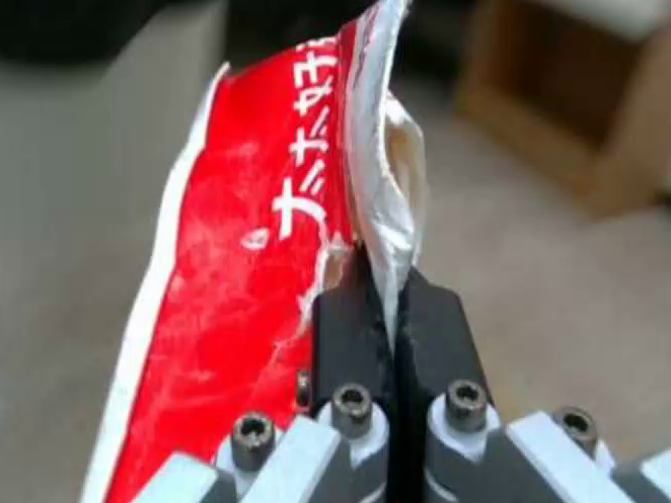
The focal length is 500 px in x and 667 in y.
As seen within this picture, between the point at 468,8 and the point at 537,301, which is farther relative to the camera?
the point at 468,8

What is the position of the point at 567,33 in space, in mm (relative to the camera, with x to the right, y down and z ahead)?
(571, -402, 1234)

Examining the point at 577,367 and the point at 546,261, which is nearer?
the point at 577,367

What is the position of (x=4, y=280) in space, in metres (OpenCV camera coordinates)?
(-0.360, 0.024, 0.528)

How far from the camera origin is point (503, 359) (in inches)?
25.06

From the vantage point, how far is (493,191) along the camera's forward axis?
106.5 centimetres

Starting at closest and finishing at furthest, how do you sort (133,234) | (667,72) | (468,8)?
(133,234) → (667,72) → (468,8)

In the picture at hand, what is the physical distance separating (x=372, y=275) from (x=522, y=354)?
581mm

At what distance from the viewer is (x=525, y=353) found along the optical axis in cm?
66.0

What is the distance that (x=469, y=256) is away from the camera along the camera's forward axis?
2.703ft

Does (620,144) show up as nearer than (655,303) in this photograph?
No

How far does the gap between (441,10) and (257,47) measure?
477 millimetres

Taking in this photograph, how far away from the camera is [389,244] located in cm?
12.8

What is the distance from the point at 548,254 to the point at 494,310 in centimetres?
25.0

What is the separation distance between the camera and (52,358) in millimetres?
467

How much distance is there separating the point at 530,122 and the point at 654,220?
35.8 centimetres

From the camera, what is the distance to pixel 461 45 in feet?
3.999

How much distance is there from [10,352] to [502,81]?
1.167 m

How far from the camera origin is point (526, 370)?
0.631 metres

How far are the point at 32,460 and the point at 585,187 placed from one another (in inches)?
39.07

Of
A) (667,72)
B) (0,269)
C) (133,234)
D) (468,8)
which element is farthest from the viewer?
(468,8)

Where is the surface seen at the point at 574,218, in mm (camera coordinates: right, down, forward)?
(514, -53, 1066)

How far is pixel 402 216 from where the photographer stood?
5.07 inches
